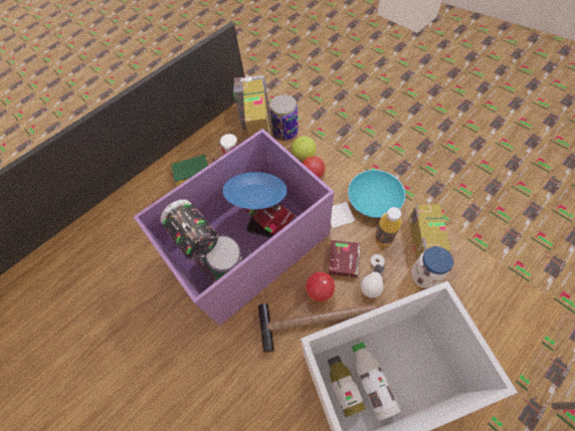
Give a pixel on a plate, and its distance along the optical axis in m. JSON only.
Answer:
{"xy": [254, 190], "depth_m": 0.901}

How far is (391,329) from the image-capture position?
2.832ft

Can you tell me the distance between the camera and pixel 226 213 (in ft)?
3.418

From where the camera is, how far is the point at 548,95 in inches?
91.43

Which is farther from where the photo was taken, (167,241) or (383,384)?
(167,241)

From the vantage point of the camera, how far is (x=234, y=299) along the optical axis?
840 millimetres

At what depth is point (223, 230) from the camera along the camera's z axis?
3.332 feet

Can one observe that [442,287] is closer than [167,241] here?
Yes

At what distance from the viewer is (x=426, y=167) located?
2.119 metres

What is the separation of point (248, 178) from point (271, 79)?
186.4cm

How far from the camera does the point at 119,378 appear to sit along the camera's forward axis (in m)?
0.848

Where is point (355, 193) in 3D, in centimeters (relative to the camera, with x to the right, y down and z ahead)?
(19.7, -6.5, 103.7)

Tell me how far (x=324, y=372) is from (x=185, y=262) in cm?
45.6

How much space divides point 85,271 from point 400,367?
0.858m

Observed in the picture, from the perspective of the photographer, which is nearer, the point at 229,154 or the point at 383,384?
the point at 383,384

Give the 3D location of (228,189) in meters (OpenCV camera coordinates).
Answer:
(-0.147, -0.066, 0.882)

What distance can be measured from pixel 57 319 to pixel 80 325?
2.72 inches

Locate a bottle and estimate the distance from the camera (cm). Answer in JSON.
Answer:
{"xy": [345, 387], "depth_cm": 76.7}

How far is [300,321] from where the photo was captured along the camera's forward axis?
2.825 ft
